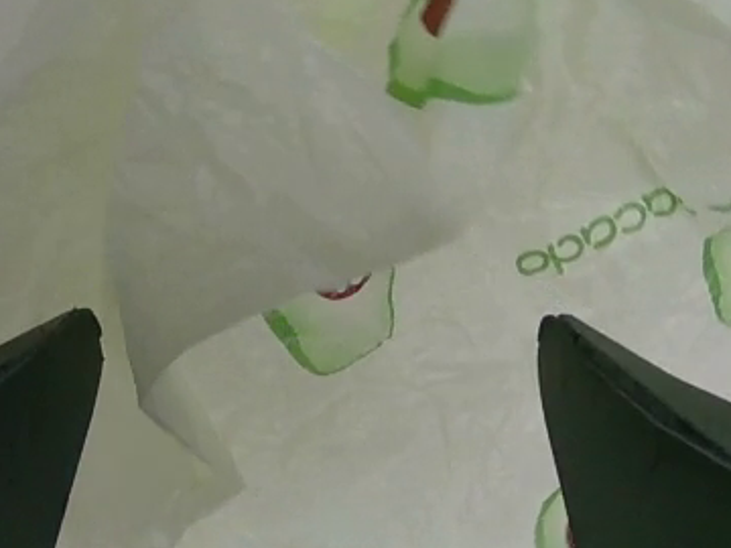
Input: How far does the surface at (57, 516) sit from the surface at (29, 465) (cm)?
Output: 1.7 centimetres
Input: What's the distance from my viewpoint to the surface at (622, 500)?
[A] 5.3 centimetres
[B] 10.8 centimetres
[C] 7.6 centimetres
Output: [B] 10.8 centimetres
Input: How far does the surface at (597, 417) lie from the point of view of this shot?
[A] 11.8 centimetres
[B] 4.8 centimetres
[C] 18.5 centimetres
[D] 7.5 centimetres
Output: [A] 11.8 centimetres
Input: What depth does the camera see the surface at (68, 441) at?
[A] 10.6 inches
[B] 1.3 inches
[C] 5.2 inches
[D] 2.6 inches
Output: [C] 5.2 inches
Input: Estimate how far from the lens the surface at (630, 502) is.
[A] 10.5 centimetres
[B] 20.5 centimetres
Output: [A] 10.5 centimetres
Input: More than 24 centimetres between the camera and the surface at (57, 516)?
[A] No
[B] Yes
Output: [A] No
